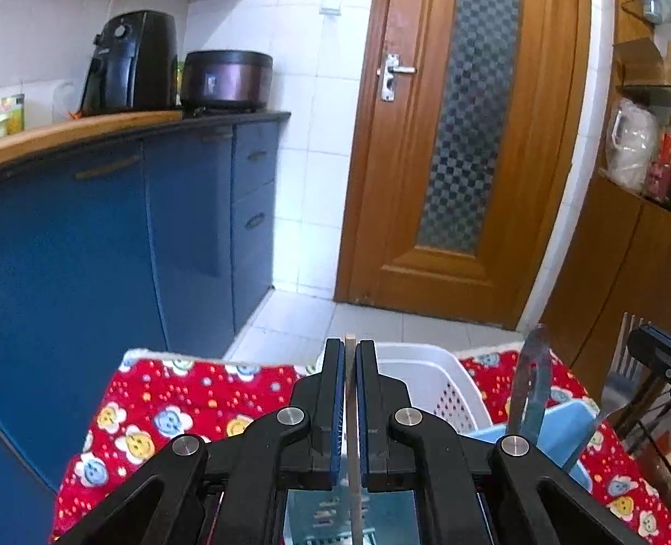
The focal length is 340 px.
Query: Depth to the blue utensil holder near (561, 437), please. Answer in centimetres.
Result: approx. 17.3 centimetres
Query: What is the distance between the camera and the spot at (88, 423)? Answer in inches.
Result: approx. 18.2 inches
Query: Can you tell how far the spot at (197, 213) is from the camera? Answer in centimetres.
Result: approx. 78.7 centimetres
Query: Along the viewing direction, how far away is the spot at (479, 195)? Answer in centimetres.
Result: approx. 120.2 centimetres
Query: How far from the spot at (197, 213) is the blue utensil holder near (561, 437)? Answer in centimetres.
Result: approx. 83.1 centimetres
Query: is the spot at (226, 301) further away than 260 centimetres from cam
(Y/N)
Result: N
